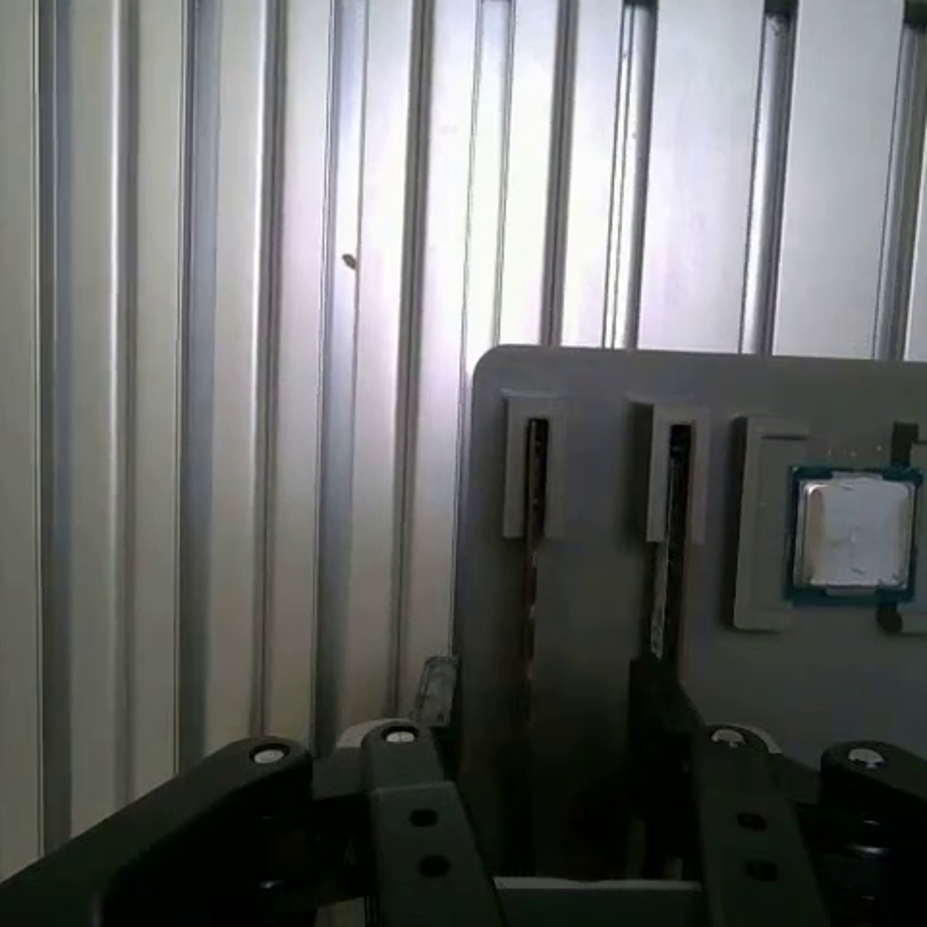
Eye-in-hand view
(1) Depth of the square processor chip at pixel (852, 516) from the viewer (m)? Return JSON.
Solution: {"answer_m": 0.203}
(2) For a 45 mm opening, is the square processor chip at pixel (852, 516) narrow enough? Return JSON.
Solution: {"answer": true}
